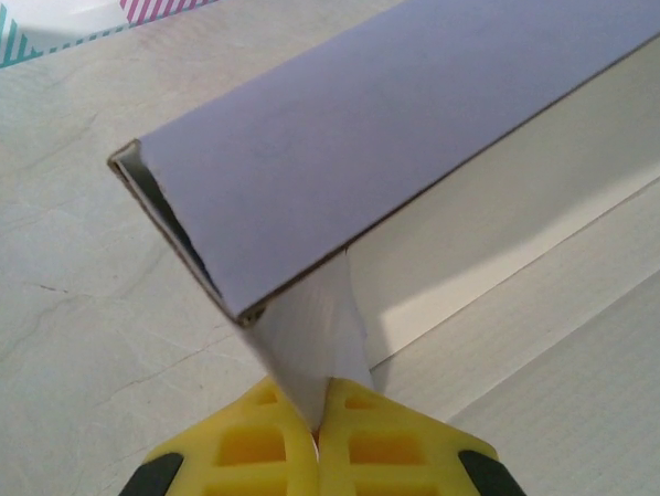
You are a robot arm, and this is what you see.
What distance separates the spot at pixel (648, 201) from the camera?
191 millimetres from the camera.
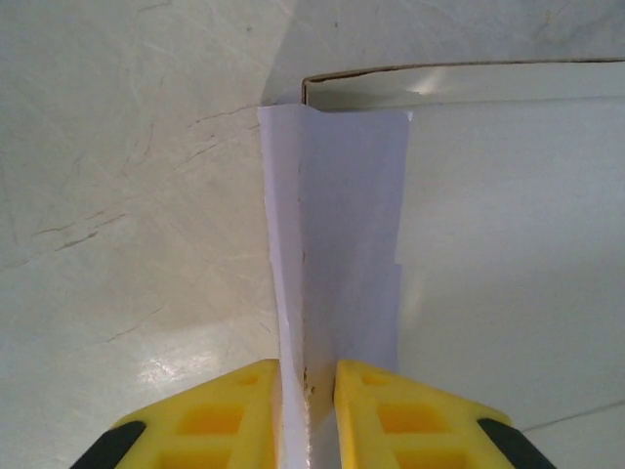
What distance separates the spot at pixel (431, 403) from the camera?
70 millimetres from the camera.
